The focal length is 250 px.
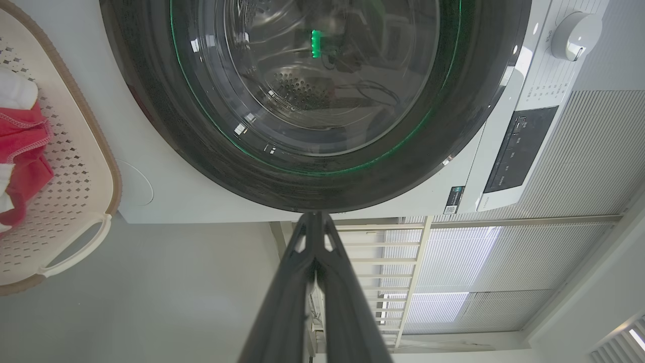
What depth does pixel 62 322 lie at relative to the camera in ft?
1.312

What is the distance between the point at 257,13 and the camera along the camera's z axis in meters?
0.310

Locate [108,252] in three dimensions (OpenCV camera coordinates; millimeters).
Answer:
(-444, 125, 489)

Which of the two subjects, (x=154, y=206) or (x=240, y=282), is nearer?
(x=154, y=206)

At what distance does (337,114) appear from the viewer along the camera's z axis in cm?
38.4

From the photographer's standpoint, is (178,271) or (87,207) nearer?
(87,207)

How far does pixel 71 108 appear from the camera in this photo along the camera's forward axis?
327 mm

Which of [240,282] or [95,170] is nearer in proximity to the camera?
[95,170]

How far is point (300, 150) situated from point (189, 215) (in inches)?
10.11

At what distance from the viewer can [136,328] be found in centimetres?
56.7

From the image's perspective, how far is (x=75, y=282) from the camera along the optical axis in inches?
16.74

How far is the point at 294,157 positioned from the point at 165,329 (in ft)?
2.119

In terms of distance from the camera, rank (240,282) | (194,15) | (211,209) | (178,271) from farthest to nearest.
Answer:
(240,282)
(178,271)
(211,209)
(194,15)

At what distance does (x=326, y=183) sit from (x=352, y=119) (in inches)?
4.39

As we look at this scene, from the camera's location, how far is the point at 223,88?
14.05 inches

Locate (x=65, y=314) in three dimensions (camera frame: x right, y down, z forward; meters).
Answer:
(-0.457, 0.217, 0.405)

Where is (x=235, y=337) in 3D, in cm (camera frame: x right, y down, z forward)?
(-40.6, 67.5, 112.4)

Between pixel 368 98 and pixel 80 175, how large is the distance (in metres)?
0.460

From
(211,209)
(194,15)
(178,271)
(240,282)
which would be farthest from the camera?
(240,282)

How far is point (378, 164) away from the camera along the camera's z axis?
1.284ft

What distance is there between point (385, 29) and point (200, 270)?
0.862 meters

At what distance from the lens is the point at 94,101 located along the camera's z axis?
0.366 metres

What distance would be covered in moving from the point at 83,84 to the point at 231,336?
1.091 metres
